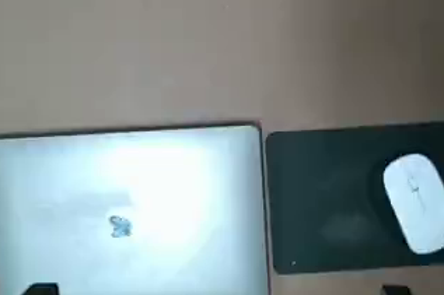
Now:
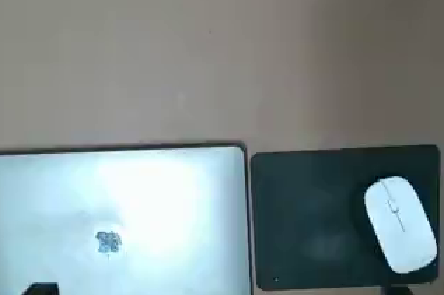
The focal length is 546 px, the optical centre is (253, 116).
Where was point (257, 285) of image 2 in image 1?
[274, 269]
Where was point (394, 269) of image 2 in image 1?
[414, 249]
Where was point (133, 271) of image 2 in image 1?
[146, 257]
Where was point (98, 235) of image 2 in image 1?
[111, 219]
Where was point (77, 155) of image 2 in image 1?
[88, 138]
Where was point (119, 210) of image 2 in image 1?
[131, 194]
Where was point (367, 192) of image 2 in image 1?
[386, 170]
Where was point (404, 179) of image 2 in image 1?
[424, 157]
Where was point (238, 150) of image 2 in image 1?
[254, 129]
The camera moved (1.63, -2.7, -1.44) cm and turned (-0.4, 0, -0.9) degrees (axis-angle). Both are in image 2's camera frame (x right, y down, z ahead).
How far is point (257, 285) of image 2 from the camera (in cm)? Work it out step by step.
Match in image 1: (274, 269)
Lens distortion: small
Corrected for the turn = (274, 269) rotated by (0.4, 0, 0.9) degrees = (272, 265)
Parallax in y = 265 - 285 = -20 px
Pixels from centre = 265 - 116 = 149 px
Depth = (focal length * move down - pixels from centre * move ahead) / parallax = (546 * (-2.7) - 149 * (-1.44)) / (-20) = (-1474.2 - (-214.56)) / (-20) = -1259.64 / (-20) = 63.0 cm
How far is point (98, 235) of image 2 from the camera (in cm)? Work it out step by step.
Match in image 1: (111, 219)
Lens distortion: small
Corrected for the turn = (111, 219) rotated by (0.4, 0, 0.9) degrees = (110, 213)
Parallax in y = 213 - 235 = -22 px
Pixels from centre = 213 - 116 = 97 px
Depth = (focal length * move down - pixels from centre * move ahead) / parallax = (546 * (-2.7) - 97 * (-1.44)) / (-22) = (-1474.2 - (-139.68)) / (-22) = -1334.52 / (-22) = 60.7 cm
